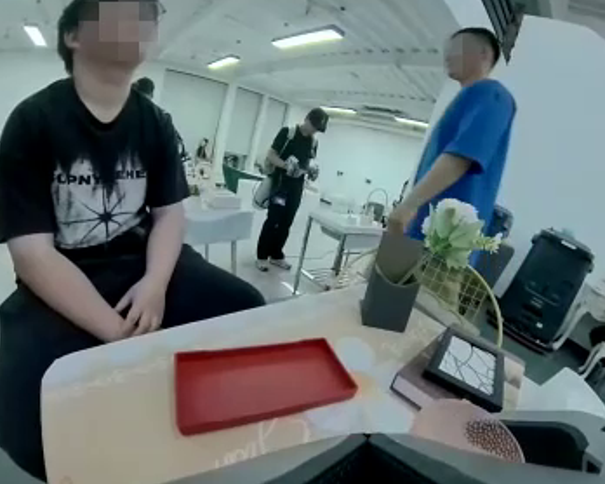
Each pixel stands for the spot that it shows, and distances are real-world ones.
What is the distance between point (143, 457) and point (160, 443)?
0.066ft

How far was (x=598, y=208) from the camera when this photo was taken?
161.0 cm

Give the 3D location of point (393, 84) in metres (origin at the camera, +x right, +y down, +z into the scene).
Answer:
(1.346, -2.639, 4.002)

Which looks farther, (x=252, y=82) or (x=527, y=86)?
(x=252, y=82)

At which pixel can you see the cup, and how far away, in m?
[470, 430], 0.122 m

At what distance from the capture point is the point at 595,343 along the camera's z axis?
4.458ft

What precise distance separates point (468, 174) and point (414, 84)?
388.2cm

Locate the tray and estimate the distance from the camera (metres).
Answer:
[261,385], 0.267 metres

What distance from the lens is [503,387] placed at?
0.794 feet

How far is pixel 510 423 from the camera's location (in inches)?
4.35

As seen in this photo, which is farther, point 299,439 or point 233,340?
point 233,340

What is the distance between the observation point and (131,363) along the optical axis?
0.881 ft

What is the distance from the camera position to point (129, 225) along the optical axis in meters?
0.613

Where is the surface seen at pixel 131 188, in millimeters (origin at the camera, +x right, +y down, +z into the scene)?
(-405, -138, 610)

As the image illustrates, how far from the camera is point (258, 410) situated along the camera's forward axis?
23.5cm

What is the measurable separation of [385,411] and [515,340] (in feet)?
7.595

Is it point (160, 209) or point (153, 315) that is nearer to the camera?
point (153, 315)

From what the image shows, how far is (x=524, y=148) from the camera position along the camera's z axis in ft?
7.149

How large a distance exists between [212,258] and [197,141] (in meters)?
3.660
